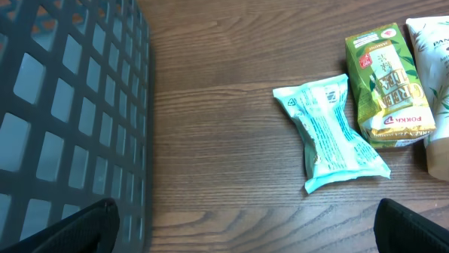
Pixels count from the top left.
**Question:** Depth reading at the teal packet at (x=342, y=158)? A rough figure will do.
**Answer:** 24 cm.

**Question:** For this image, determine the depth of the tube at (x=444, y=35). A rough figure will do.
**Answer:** 27 cm.

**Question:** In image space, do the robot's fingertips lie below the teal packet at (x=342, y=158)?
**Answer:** Yes.

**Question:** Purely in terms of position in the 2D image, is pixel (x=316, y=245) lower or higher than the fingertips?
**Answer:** Lower.

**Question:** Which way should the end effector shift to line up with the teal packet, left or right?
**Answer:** Right.

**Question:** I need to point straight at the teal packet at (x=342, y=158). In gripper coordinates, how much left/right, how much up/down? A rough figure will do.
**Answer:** Right: 10 cm, down: 6 cm.

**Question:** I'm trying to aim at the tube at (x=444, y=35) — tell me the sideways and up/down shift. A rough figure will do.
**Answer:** Right: 23 cm, up: 4 cm.

